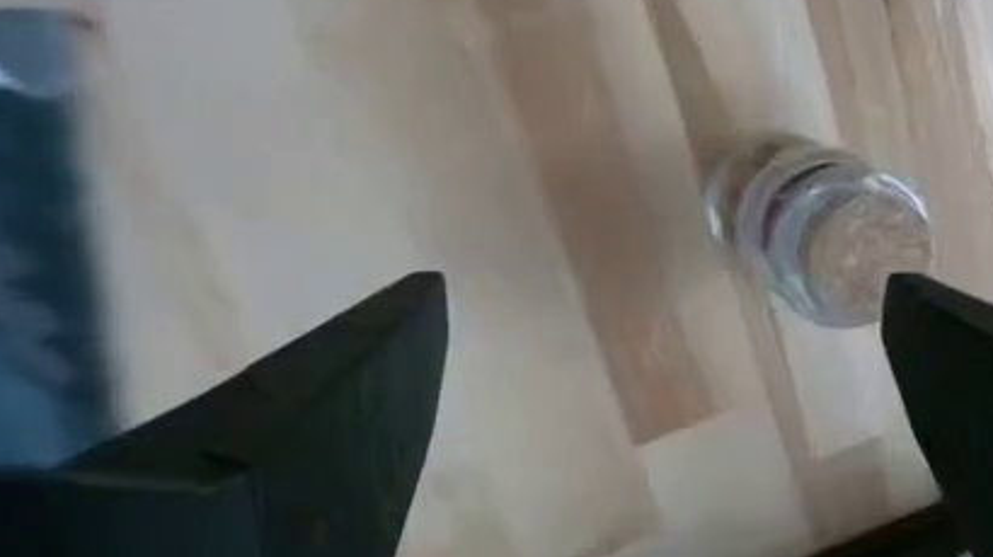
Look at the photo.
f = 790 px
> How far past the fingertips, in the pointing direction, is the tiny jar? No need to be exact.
~7cm
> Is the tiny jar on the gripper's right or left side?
Right
